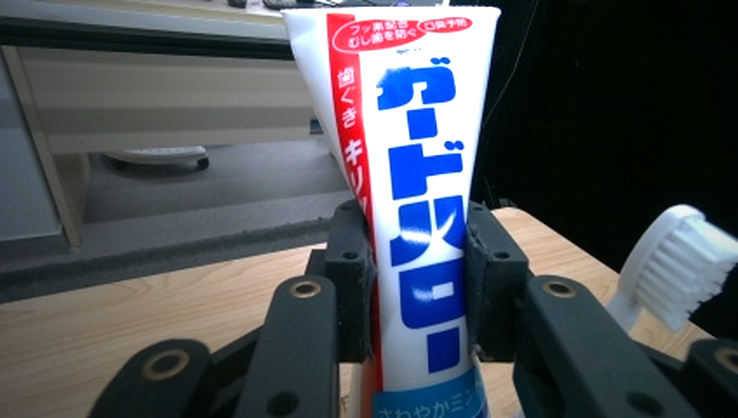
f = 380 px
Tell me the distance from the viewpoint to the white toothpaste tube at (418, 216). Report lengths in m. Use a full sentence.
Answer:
Measured from the camera, the white toothpaste tube at (418, 216) is 0.090 m away.
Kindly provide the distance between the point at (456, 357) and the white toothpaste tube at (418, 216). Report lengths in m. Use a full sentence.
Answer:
The estimated distance from the white toothpaste tube at (418, 216) to the point at (456, 357) is 0.035 m.
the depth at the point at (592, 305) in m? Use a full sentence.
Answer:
The camera sees the point at (592, 305) at a depth of 0.067 m.
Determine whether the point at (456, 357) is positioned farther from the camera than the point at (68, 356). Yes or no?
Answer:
No
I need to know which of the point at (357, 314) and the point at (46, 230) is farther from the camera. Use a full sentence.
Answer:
In this photo, of the point at (357, 314) and the point at (46, 230), the more distant one is the point at (46, 230).
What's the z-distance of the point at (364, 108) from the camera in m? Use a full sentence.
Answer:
The distance between the lens and the point at (364, 108) is 0.089 m.
